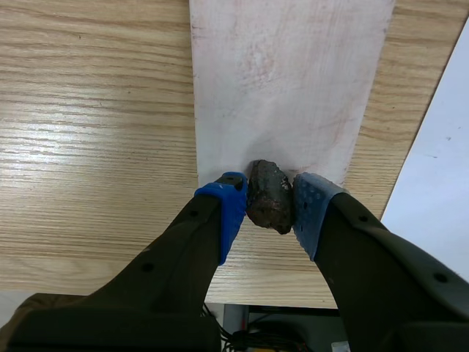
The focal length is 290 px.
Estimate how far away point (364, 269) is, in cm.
8.6
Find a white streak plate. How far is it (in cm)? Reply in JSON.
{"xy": [286, 88], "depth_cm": 10.0}
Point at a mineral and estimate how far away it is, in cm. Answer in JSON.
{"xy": [267, 192], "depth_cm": 12.3}
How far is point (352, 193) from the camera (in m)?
0.14
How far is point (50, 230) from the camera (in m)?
0.15
